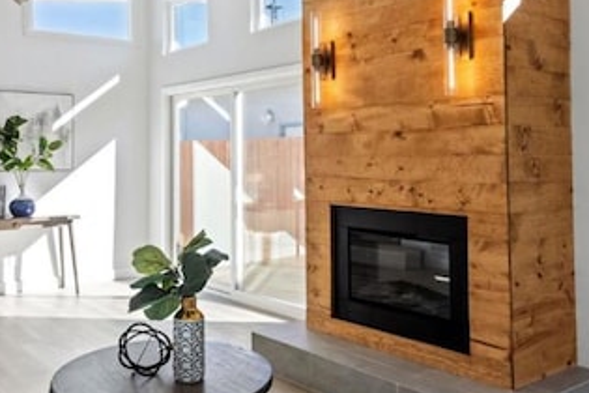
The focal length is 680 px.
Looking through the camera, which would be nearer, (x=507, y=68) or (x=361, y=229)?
(x=507, y=68)

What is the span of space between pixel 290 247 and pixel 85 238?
2582mm

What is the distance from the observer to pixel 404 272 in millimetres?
3903

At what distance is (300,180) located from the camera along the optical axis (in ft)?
17.6

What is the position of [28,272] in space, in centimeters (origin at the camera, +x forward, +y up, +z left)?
(667, -75, 264)

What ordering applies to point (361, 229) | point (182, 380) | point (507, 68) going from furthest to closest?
point (361, 229) → point (507, 68) → point (182, 380)

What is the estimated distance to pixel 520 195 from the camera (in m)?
3.37

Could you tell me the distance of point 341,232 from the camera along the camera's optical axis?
166 inches

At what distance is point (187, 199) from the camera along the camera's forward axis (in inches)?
273

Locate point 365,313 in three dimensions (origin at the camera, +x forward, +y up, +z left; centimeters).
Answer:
(407, -67, -40)

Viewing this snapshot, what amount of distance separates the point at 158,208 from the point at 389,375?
169 inches

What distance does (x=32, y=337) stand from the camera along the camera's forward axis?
16.4 feet

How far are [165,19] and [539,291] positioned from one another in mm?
4965

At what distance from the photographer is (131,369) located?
2.59 m

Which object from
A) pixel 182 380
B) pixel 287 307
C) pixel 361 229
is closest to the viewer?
pixel 182 380

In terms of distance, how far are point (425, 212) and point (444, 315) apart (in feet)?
1.78

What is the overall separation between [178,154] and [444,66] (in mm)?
4061

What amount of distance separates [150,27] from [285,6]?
2267 mm

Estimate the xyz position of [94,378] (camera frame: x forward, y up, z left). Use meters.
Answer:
(2.50, -0.66, 0.73)

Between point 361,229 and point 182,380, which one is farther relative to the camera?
point 361,229

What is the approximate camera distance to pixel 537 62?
3438mm

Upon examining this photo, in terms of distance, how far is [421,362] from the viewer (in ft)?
12.3

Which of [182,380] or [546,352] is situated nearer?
[182,380]
